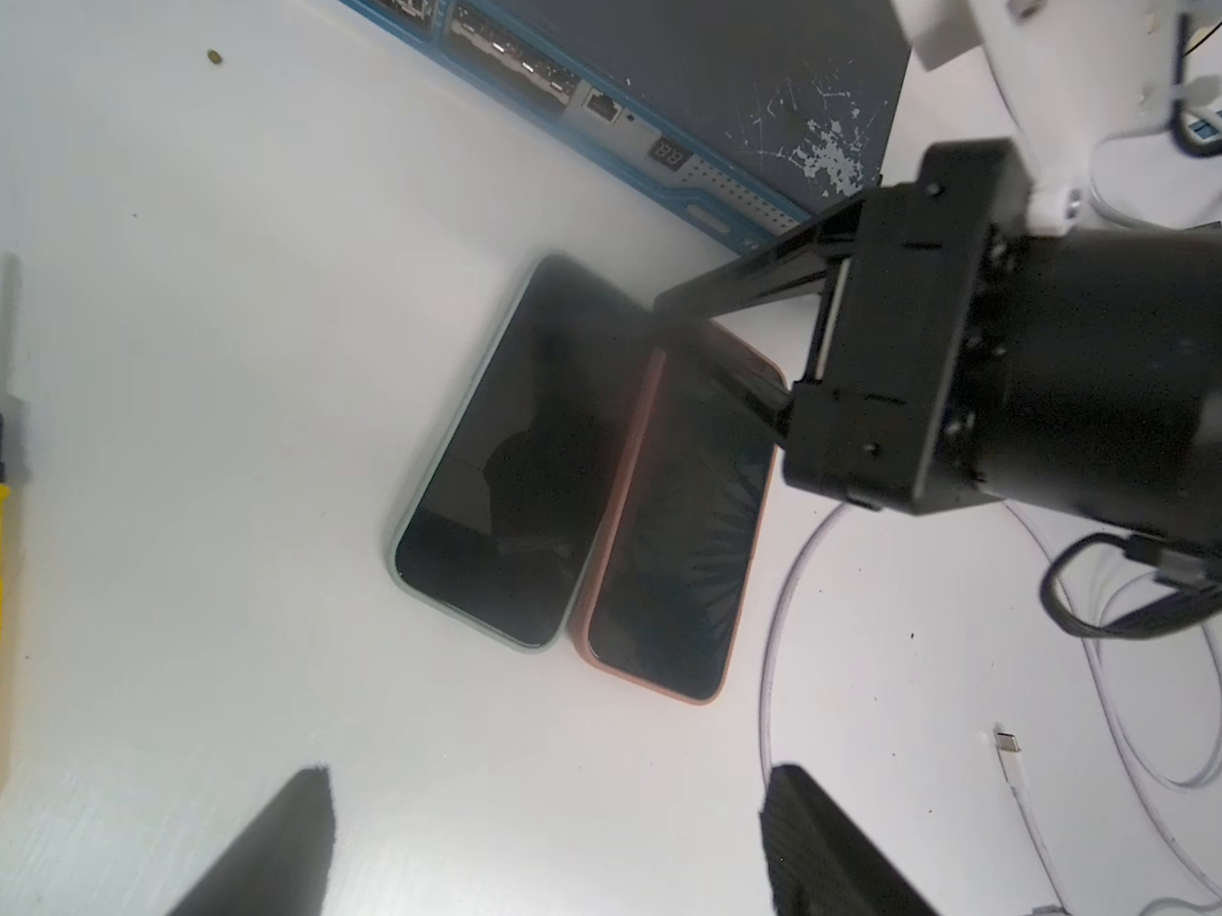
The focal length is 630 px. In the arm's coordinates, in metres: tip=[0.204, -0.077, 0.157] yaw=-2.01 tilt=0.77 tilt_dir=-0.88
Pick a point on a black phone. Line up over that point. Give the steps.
Black phone: pixel (501, 525)
Going straight down, the gripper lands at: (391, 666)
Error right in the picture ≈ 0.037 m
Error up in the picture ≈ 0.048 m
Picture right, in the arm's axes = (cos(yaw), sin(yaw)) = (cos(-2.01), sin(-2.01)) = (-0.425, -0.905)
Picture up, in the arm's axes = (-sin(yaw), cos(yaw)) = (0.905, -0.425)
Move = error right × picture right + error up × picture up = 0.037 × (-0.425, -0.905) + 0.048 × (0.905, -0.425) = (0.028, -0.054) m
Target = tip + move = (0.204, -0.077) + (0.028, -0.054) = (0.232, -0.131) m
Distance to move = √(0.028² + (-0.054)²) = 0.061 m
Already lined up (within 0.02 m)? 0.061 ≥ 0.02, so no
